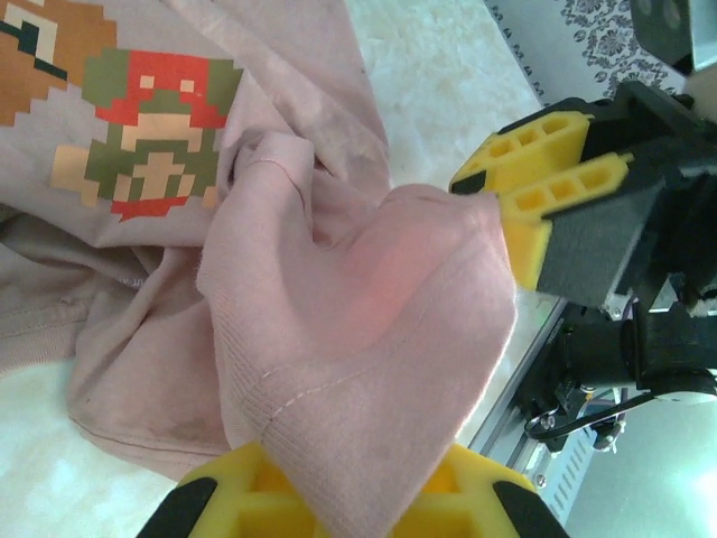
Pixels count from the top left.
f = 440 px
Q1. For my depth test, please say which of pixel (166, 216) and pixel (655, 201) is the farther object.
A1. Pixel (166, 216)

Q2. What's the distance to pixel (520, 504) from the camera position?
A2. 5.8 cm

Q3. Tell me whether pixel (466, 144) is closer to the camera than pixel (337, 77).
A3. No

